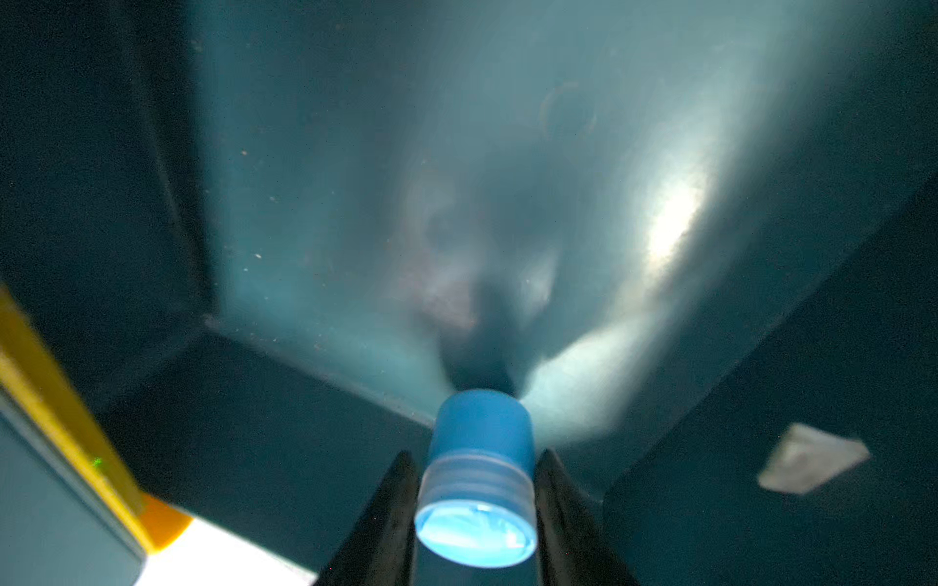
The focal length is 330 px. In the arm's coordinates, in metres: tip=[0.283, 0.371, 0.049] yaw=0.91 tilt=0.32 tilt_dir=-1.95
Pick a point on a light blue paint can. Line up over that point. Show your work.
Light blue paint can: pixel (479, 476)
Going straight down, the gripper lands at: (472, 474)
Error right in the image: about 0.005 m
Error up in the image: about 0.014 m
Image right, in the arm's axes = (cos(yaw), sin(yaw)) = (cos(0.91), sin(0.91)) = (0.614, 0.790)
Image up, in the arm's axes = (-sin(yaw), cos(yaw)) = (-0.790, 0.614)
Move = error right * image right + error up * image up = 0.005 * (0.614, 0.790) + 0.014 * (-0.790, 0.614) = (-0.008, 0.013) m
Goal = tip + move = (0.283, 0.371) + (-0.008, 0.013) = (0.275, 0.384) m
Distance to move = sqrt((-0.008)^2 + 0.013^2) = 0.015 m
Lined up already (within 0.02 m)? 0.015 < 0.02, so yes
